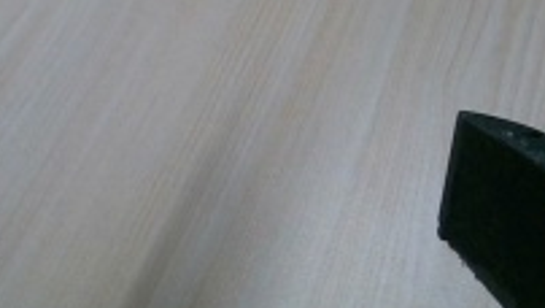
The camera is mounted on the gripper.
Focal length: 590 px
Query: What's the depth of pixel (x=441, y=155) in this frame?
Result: around 8.2in
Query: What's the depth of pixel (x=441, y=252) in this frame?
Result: around 7.7in
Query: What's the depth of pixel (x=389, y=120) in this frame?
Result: around 8.3in
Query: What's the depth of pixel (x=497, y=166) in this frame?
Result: around 3.6in
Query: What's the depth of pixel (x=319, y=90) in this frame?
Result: around 8.1in
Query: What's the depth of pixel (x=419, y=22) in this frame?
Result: around 9.0in
